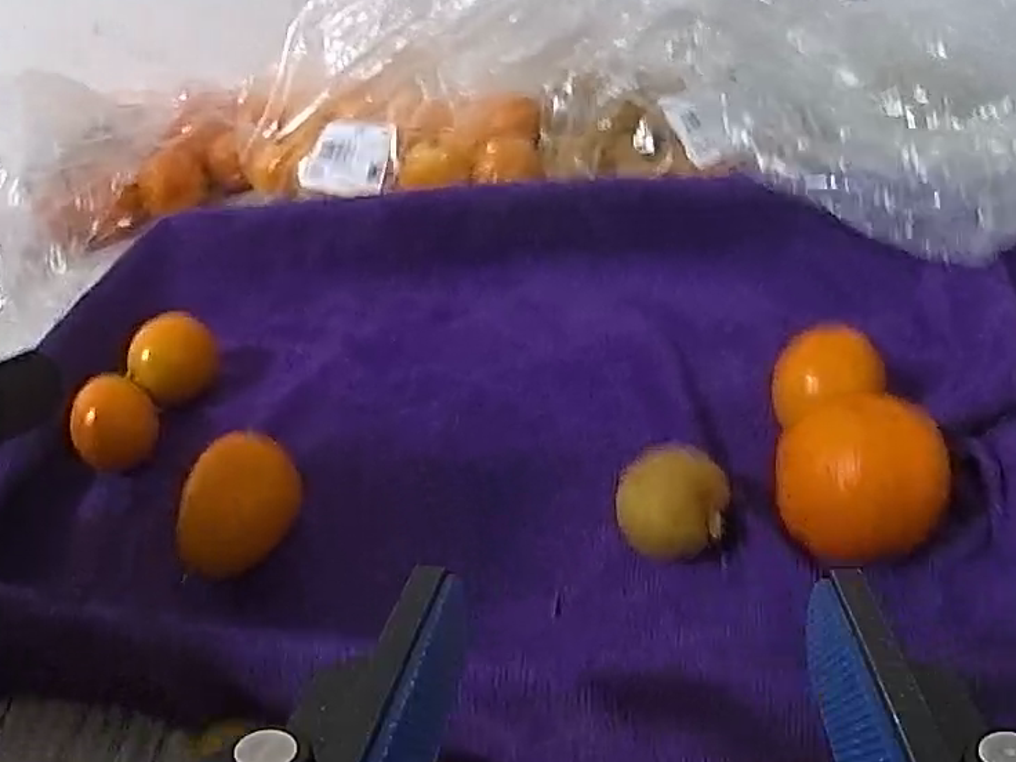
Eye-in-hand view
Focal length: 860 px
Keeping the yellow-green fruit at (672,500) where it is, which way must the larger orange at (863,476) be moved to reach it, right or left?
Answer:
left
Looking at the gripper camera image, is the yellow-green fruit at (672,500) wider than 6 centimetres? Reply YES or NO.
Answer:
NO
